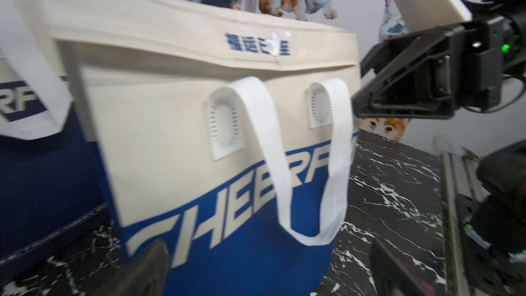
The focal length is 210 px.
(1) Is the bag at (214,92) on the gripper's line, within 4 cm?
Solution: No.
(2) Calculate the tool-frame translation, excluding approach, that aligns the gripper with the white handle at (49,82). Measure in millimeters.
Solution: 208 mm to the left / 40 mm up.
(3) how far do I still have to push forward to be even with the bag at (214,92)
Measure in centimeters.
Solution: Roughly 3.6 cm.
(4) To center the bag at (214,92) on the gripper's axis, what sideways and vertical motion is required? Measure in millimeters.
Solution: 28 mm to the left / 59 mm up.
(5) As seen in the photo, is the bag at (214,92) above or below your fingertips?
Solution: Above.
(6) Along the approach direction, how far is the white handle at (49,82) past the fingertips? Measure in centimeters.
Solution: Roughly 13.0 cm.
